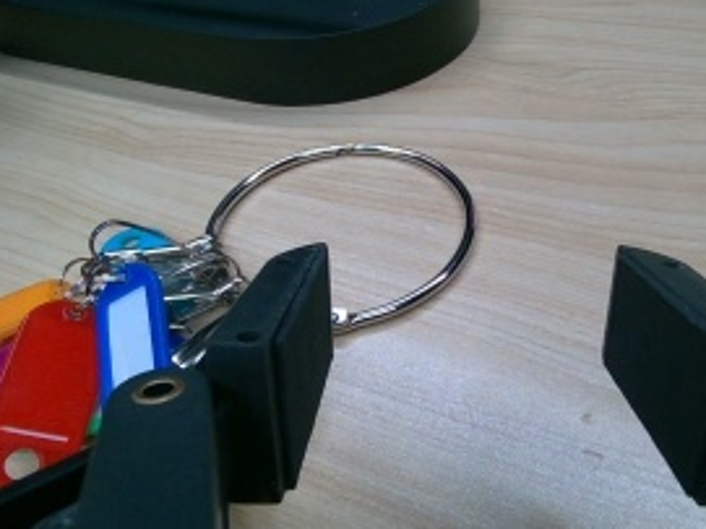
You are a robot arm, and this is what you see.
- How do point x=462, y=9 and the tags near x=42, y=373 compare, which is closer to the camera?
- The tags near x=42, y=373, I think.
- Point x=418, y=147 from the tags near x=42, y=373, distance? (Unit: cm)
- Just about 14.0 cm.
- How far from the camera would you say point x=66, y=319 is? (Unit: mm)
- 153 mm.
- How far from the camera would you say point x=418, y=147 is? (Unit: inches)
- Point x=418, y=147 sits about 8.5 in away.
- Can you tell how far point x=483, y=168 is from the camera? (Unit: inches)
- Approximately 7.9 in.
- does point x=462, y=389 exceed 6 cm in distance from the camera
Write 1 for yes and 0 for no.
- 1
